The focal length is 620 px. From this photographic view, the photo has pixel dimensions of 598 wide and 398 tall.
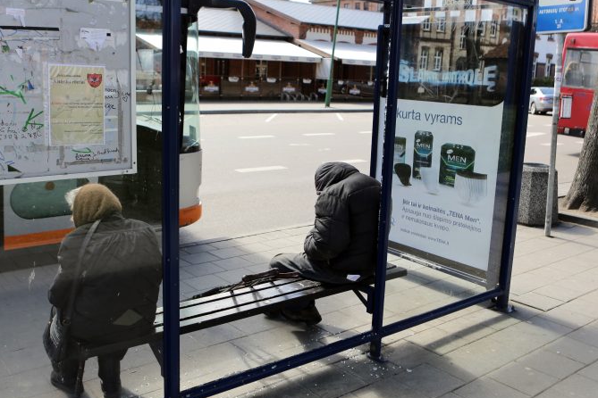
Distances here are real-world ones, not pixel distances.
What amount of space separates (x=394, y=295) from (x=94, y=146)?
3.19 metres

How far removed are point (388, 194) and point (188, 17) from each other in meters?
1.61

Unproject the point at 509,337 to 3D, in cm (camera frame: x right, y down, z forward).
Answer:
(152, 100, 451)

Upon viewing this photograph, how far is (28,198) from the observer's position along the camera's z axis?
2677 millimetres

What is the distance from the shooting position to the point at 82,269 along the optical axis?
2.81 m

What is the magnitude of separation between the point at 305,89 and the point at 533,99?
1155 cm

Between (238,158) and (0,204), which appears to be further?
(238,158)

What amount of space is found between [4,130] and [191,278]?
3.04m

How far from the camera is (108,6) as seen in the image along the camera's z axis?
2576 mm

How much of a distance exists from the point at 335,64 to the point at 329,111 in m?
5.83

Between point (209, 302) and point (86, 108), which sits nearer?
point (86, 108)

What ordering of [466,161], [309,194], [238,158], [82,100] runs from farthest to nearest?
[238,158]
[309,194]
[466,161]
[82,100]

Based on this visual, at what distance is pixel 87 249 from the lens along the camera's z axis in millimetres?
2802

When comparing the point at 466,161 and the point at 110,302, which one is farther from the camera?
the point at 466,161

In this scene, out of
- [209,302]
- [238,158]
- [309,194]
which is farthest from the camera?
[238,158]

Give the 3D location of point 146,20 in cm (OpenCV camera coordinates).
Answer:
(-68, -79, 269)

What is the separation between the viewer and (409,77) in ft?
16.7

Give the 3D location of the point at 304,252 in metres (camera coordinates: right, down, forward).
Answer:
(0.04, 0.37, 4.24)

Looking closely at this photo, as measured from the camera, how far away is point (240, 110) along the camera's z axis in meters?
24.0

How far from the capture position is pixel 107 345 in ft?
9.68

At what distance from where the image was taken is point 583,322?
15.9 feet

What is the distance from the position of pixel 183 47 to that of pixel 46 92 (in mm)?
1308

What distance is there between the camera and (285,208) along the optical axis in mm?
8462
